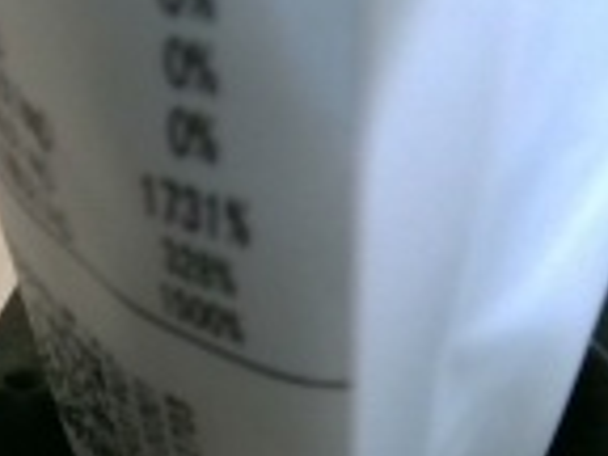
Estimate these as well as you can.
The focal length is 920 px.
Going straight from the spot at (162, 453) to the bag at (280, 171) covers 3 cm.
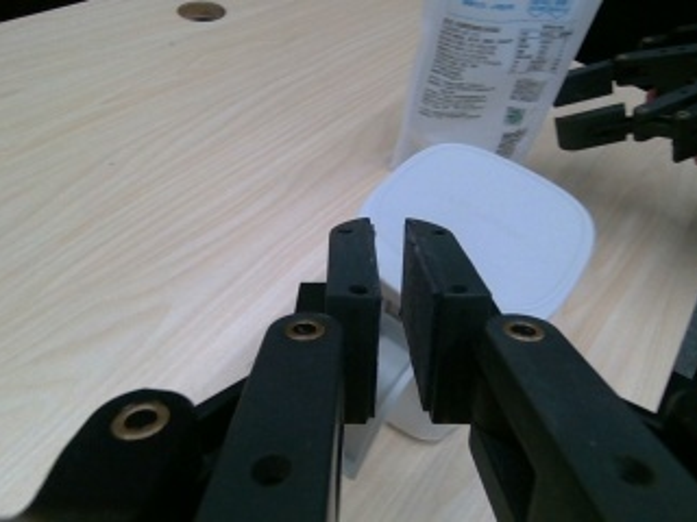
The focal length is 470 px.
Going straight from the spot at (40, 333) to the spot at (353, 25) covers 43 cm.
